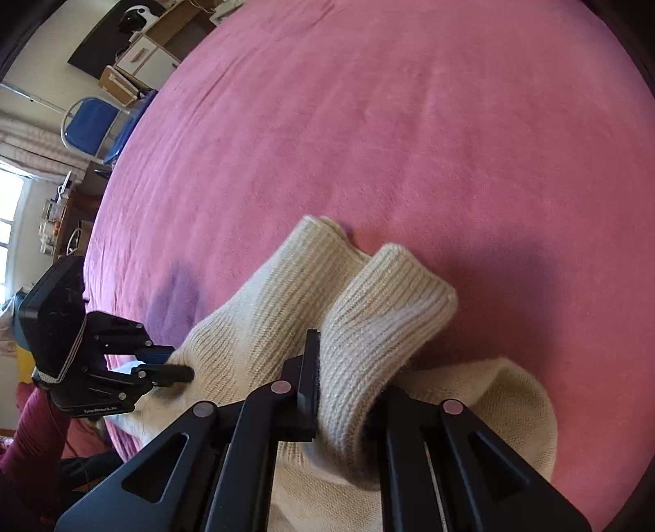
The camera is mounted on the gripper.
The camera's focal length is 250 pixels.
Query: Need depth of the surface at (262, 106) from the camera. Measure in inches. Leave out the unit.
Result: 9.9
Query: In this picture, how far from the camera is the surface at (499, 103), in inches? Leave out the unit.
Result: 5.6
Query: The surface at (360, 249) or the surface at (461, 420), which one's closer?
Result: surface at (461, 420)
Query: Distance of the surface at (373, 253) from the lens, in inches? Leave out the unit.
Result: 6.7
